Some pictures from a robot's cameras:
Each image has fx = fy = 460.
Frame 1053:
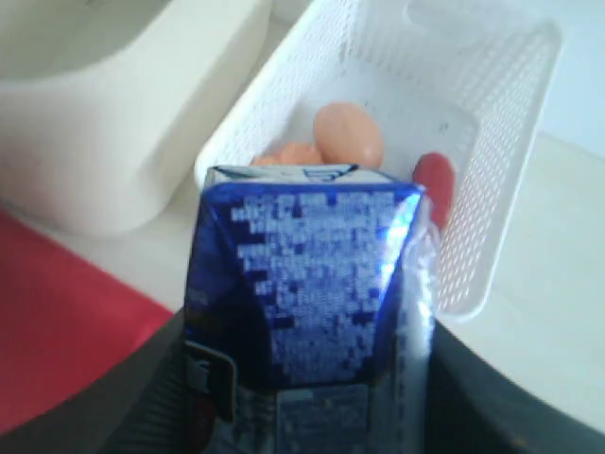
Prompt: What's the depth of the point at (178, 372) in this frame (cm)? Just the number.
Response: 8.9

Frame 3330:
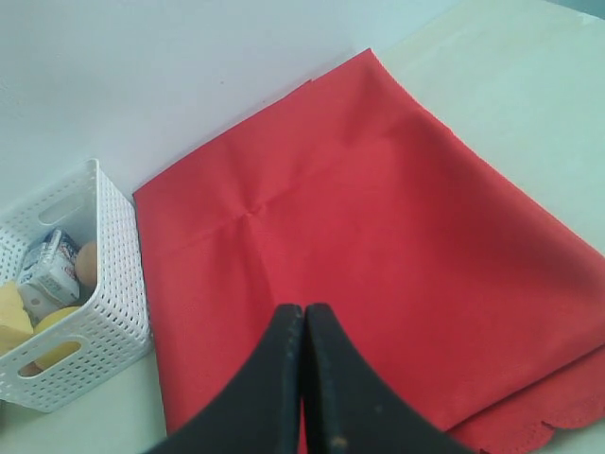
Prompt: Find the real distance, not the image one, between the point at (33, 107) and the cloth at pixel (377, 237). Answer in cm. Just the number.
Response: 35.2

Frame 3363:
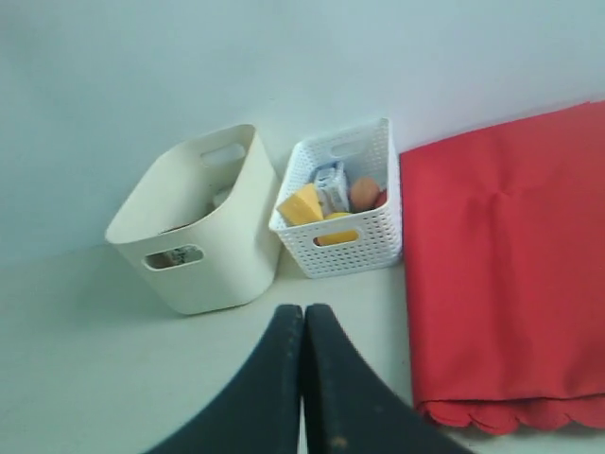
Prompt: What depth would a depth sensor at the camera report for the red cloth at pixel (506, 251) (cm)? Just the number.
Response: 47.5

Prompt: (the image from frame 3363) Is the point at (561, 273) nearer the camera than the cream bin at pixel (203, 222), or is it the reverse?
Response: point at (561, 273)

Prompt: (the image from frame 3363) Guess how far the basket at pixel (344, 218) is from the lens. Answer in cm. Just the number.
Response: 50.0

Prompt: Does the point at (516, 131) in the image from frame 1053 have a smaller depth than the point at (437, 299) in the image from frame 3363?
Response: Yes.

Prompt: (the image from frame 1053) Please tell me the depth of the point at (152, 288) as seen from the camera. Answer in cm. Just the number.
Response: 27.9

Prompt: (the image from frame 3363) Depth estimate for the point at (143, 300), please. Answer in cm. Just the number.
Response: 68.7

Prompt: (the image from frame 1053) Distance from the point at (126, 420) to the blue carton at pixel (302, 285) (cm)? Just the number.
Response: 3.3

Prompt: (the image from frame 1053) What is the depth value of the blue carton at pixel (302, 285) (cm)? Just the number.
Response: 8.0

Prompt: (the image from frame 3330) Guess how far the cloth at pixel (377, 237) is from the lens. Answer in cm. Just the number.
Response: 37.4

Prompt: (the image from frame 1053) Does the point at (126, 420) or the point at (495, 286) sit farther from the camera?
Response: point at (495, 286)

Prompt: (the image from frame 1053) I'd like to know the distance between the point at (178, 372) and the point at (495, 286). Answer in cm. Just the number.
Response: 26.6

